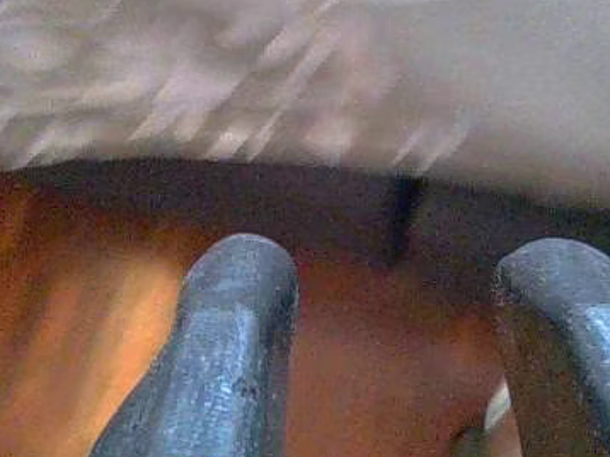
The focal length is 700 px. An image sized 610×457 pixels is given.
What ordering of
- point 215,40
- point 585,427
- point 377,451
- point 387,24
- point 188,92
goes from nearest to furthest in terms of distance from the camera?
point 585,427, point 387,24, point 215,40, point 188,92, point 377,451

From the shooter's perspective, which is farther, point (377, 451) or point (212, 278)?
point (377, 451)

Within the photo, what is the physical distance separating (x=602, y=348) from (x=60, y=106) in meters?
0.324

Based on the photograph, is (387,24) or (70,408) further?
(70,408)

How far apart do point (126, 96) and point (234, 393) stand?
295 millimetres

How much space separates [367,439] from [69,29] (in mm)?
399

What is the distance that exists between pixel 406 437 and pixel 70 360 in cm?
30.0

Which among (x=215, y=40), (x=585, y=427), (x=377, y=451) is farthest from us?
(x=377, y=451)

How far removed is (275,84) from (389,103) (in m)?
0.053

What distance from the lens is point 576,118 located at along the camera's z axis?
0.810 feet

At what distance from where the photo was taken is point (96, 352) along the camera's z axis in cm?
61.5

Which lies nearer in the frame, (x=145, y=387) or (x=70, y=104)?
(x=145, y=387)

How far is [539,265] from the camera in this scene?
0.089m

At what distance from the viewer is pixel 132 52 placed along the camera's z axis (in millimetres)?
303

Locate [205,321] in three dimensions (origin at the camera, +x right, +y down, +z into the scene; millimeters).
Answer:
(-11, 10, 74)

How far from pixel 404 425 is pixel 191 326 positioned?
20.40 inches

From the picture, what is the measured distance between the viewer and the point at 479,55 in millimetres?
236

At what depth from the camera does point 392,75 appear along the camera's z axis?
266 mm

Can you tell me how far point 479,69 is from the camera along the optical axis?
0.242 meters

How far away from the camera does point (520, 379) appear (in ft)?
0.300

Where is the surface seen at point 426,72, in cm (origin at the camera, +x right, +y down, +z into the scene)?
(4.5, -5.8, 25.4)

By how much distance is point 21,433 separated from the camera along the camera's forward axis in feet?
1.985

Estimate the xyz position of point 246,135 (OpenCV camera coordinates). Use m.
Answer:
(-0.030, -0.048, 0.355)
